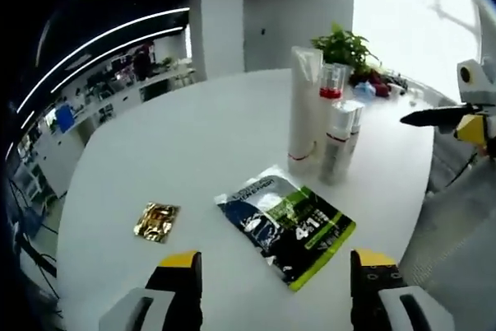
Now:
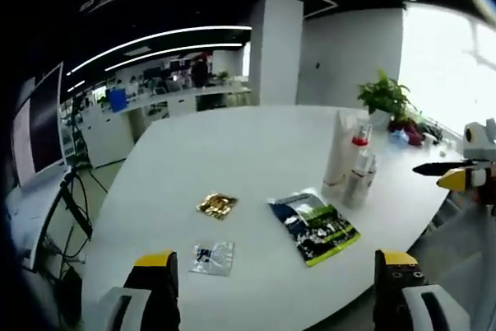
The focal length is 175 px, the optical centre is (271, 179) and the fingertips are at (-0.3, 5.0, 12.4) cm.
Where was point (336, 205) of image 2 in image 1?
[312, 185]
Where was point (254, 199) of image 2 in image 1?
[200, 202]
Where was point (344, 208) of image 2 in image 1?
[323, 187]
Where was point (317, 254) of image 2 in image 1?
[302, 270]
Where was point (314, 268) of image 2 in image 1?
[300, 292]
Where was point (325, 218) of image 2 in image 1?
[301, 210]
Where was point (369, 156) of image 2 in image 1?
[351, 111]
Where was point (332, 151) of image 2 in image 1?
[294, 112]
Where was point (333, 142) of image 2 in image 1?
[293, 99]
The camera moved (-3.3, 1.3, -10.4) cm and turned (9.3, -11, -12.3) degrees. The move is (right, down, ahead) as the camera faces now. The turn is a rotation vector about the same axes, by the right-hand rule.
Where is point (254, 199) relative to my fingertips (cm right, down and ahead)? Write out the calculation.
Match in image 1: (200, 202)
Lens distortion: too large to triangulate
Depth by eye ≈ 35.1 cm
Right of the camera = (x - centre x) * depth / focal length = (254 - 271) * 35.1 / 175 = -3.4 cm
Down from the camera = (y - centre y) * depth / focal length = (199 - 179) * 35.1 / 175 = 4.0 cm
From the fingertips = (right, down, depth) - fingertips = (-3.4, 4.0, 35.1) - (-0.3, 5.0, 12.4) = (-3.1, -1.0, 22.7) cm
Would closing now pinch that exact spot? no
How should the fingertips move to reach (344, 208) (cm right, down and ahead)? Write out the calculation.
Match in image 1: (323, 187)
Lens distortion: too large to triangulate
Depth by eye ≈ 33.6 cm
Right of the camera ≈ 15.0 cm
Down from the camera ≈ 6.1 cm
From the fingertips = (right, down, depth) - fingertips = (15.0, 6.1, 33.6) - (-0.3, 5.0, 12.4) = (15.3, 1.1, 21.2) cm
Would closing now pinch that exact spot? no
